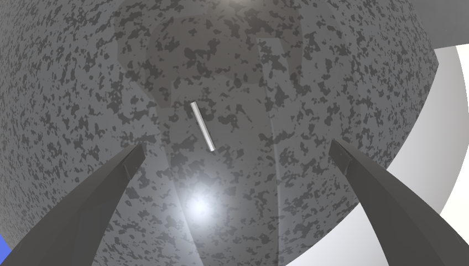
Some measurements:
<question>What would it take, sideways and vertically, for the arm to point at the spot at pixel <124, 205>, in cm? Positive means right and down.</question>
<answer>-10.8, 7.7</answer>
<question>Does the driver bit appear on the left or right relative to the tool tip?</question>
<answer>left</answer>
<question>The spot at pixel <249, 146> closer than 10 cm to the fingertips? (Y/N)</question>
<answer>Y</answer>
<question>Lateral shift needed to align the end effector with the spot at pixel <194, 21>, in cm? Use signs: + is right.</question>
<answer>-3.4</answer>
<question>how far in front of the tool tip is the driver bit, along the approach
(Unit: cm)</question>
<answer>4.4</answer>
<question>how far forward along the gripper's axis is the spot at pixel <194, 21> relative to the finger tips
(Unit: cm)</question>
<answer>7.5</answer>
